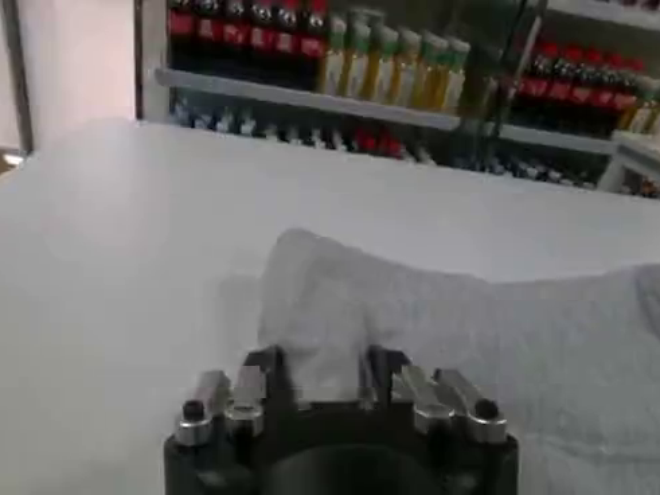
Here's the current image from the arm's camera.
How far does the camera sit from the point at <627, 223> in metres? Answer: 0.57 m
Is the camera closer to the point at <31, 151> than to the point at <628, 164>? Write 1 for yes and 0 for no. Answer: 0
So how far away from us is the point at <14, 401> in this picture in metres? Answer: 0.19 m
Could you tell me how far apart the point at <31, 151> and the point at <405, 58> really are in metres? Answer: 1.61 m
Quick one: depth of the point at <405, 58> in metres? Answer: 1.28 m
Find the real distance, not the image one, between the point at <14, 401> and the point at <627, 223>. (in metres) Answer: 0.65 m
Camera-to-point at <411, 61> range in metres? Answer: 1.28 m
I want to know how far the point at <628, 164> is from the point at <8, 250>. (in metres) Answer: 1.42 m
